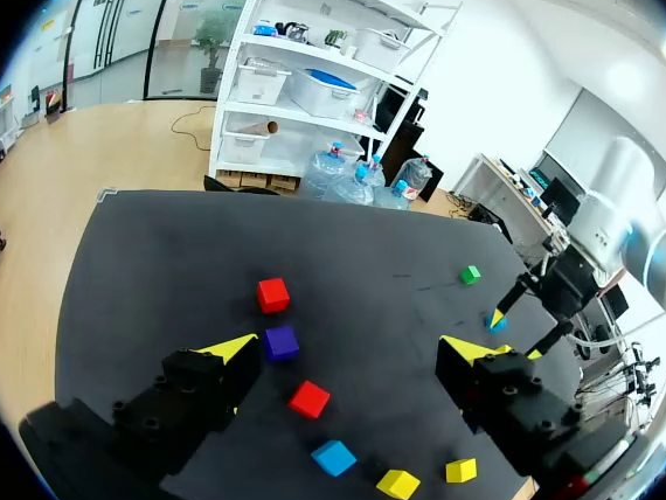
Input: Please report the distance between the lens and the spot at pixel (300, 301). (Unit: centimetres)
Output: Approximately 31.8 cm.
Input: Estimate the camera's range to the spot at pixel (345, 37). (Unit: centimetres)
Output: Approximately 106.3 cm.
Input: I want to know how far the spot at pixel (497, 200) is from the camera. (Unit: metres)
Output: Approximately 2.885 m.
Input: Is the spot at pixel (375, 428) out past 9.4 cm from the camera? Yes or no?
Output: Yes.
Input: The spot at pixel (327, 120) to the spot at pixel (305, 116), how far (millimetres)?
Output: Approximately 144 mm.
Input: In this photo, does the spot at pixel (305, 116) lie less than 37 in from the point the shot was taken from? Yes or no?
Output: No.
